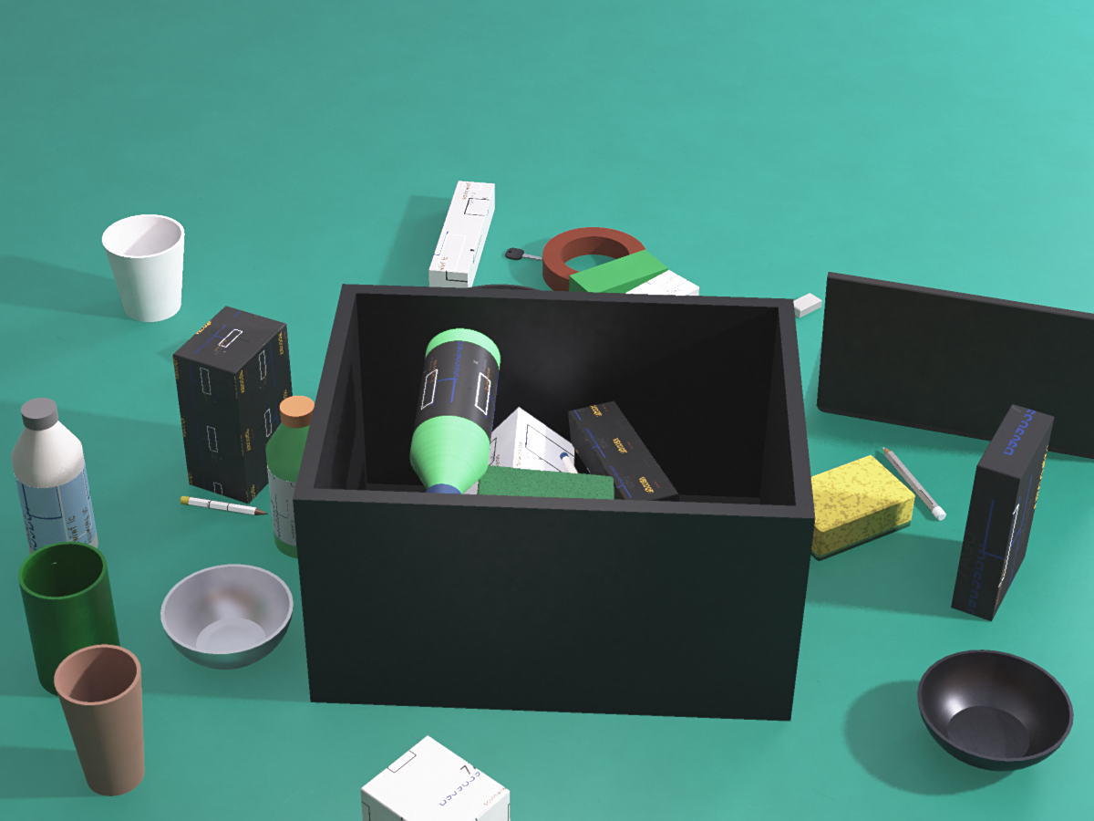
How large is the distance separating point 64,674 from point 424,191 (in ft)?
3.082

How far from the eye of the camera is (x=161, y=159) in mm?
2356

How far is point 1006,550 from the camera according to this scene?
1.676 m

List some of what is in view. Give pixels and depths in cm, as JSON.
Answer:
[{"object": "laptop", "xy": [954, 360], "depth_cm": 185.9}, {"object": "block", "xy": [806, 305], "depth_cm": 210.1}]

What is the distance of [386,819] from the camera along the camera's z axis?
1379 mm

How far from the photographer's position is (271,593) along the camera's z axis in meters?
1.706

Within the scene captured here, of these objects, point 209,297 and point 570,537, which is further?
point 209,297

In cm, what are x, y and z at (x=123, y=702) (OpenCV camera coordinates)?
(-32.2, 22.2, 149.3)

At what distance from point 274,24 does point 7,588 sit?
3.714 feet

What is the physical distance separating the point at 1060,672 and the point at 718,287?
641mm

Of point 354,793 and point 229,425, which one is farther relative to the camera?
point 229,425

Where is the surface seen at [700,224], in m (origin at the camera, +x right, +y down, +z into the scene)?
(0.176, -0.212, 2.249)

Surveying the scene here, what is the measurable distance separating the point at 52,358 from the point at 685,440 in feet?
2.222

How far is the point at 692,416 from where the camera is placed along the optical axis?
1801 mm

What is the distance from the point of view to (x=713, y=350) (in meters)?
1.755

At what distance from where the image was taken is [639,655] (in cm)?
159.1

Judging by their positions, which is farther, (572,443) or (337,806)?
(572,443)

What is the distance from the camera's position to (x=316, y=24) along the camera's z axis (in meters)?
2.648
